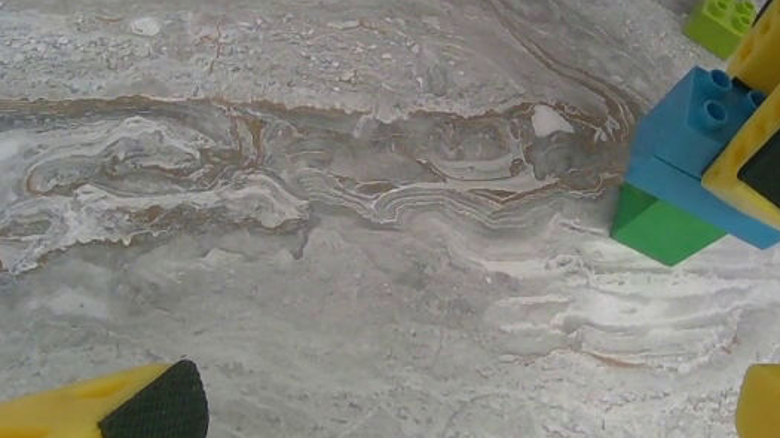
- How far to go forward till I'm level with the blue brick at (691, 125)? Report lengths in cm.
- 11.6 centimeters
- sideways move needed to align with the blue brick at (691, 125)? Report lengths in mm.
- right 75 millimeters
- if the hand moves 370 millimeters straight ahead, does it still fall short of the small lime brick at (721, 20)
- nope
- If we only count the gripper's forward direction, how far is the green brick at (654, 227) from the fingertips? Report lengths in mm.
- 142 millimeters
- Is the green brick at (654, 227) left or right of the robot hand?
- right
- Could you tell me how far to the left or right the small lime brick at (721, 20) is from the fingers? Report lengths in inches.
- right 5.8 inches
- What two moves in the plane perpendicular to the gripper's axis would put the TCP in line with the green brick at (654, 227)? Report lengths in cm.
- right 7.8 centimeters, then down 5.2 centimeters
